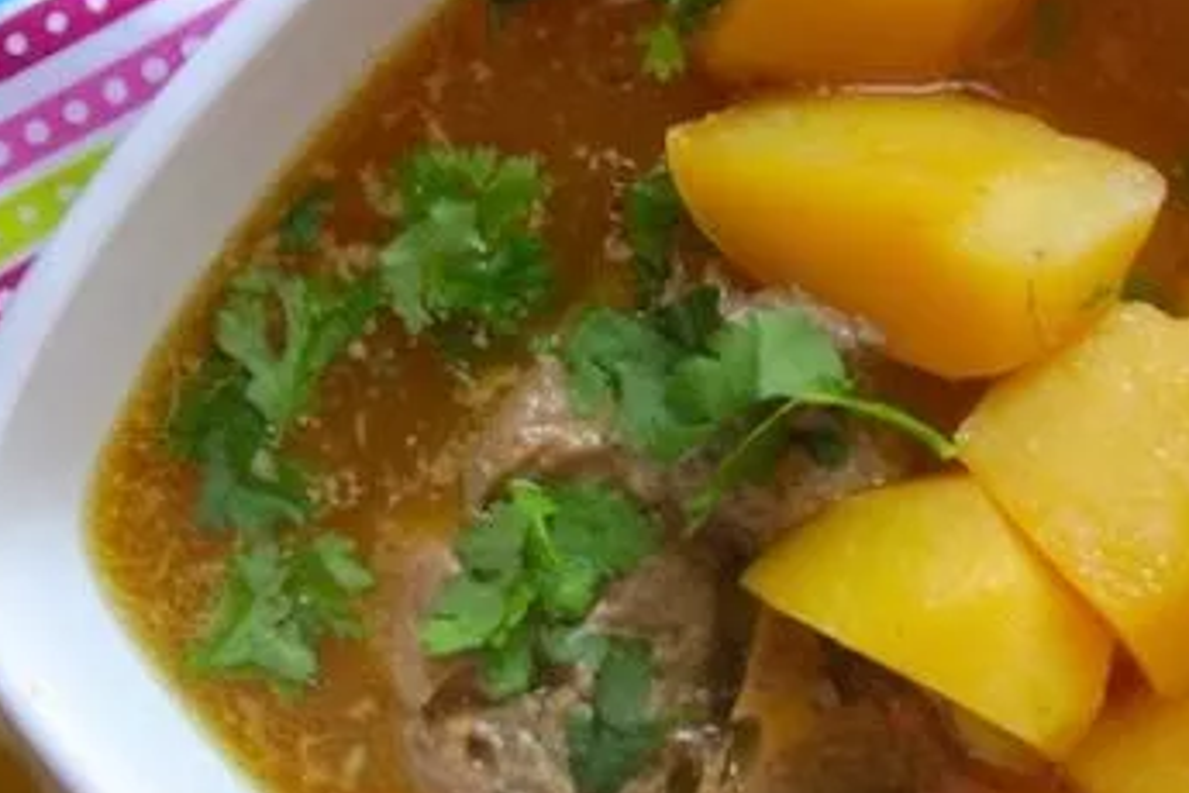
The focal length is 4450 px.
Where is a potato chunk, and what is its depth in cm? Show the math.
Pixel: (921, 218)
Edge pixels: (673, 167), (1132, 260)
Span in the image = √((1132 - 673)² + (260 - 167)²) = 468 px
Real span ≈ 4.9 cm
Distance from the camera = focal length · real span / span in the image = 4450 · 4.9 / 468 = 46.6 cm
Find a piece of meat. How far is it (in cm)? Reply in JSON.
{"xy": [535, 746], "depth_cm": 49.8}
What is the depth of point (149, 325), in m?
0.494
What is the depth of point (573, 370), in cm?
49.0
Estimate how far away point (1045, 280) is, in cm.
46.3
